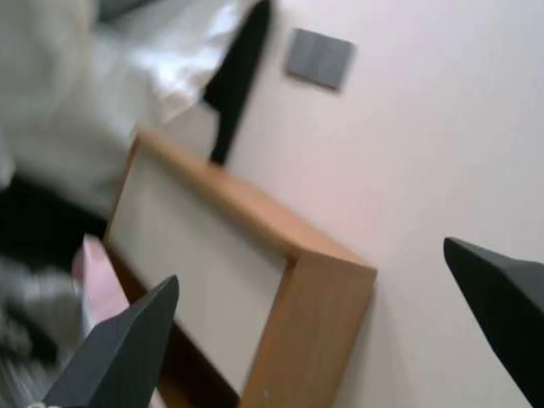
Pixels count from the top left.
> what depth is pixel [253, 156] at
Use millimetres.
It's about 886 millimetres away.
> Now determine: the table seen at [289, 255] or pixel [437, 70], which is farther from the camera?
Pixel [437, 70].
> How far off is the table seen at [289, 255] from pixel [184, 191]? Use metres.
About 0.207 metres, straight-line.
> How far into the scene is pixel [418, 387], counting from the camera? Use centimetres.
The depth is 59.2 centimetres.
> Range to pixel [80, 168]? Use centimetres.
The camera is 61.0 centimetres from pixel [80, 168].
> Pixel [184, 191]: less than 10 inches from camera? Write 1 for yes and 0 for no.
0
